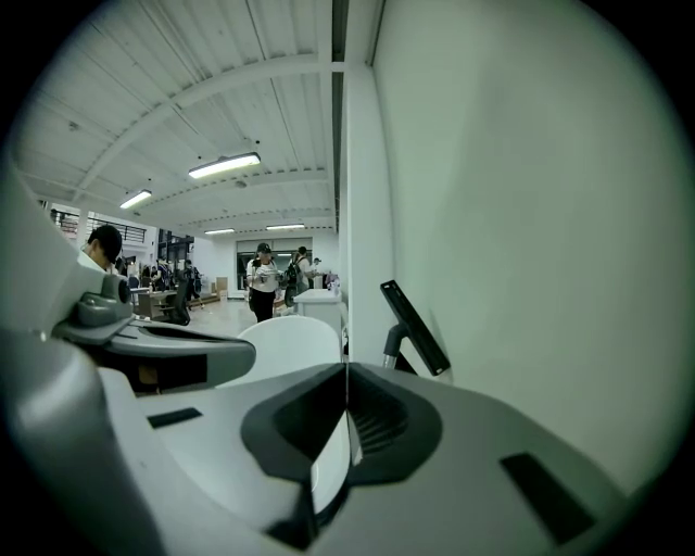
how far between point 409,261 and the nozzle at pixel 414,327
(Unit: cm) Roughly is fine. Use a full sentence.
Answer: The straight-line distance between point 409,261 and the nozzle at pixel 414,327 is 24 cm.
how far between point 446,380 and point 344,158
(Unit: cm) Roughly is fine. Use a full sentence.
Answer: The straight-line distance between point 446,380 and point 344,158 is 246 cm.
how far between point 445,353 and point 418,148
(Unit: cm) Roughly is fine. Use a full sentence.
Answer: The straight-line distance between point 445,353 and point 418,148 is 56 cm.
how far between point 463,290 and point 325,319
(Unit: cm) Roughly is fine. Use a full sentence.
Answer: The straight-line distance between point 463,290 and point 325,319 is 158 cm.
